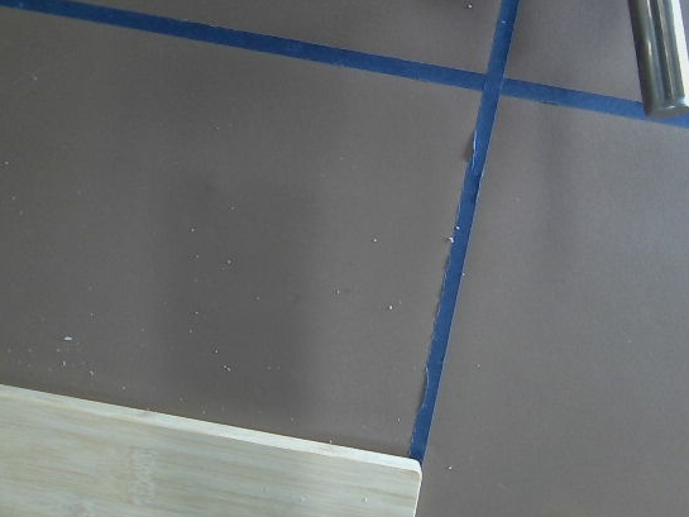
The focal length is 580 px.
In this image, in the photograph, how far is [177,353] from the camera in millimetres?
375

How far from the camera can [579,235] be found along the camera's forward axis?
0.352 meters

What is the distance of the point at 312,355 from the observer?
1.217 ft

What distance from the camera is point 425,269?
0.360 metres

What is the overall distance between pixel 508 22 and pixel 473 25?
2.1cm

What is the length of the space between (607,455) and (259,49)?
33.0cm

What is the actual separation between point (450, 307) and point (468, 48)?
0.512ft

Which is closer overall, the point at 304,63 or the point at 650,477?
the point at 304,63

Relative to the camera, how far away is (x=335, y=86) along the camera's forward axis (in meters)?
0.348

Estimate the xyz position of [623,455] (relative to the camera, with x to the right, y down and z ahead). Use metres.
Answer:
(0.176, 0.124, 0.369)

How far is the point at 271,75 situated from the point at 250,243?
0.103m

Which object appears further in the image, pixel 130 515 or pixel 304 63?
pixel 130 515

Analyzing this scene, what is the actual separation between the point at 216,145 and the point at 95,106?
0.257 feet

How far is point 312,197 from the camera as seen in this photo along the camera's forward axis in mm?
357

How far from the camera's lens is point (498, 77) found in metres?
0.342

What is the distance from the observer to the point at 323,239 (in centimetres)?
36.1

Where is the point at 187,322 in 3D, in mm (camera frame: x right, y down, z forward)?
(-99, 41, 373)

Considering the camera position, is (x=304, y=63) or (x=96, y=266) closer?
(x=304, y=63)

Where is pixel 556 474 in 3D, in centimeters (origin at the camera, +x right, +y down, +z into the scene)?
(13.4, 13.7, 37.3)

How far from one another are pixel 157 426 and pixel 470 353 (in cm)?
19.9

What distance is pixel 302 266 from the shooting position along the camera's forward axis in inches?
14.32
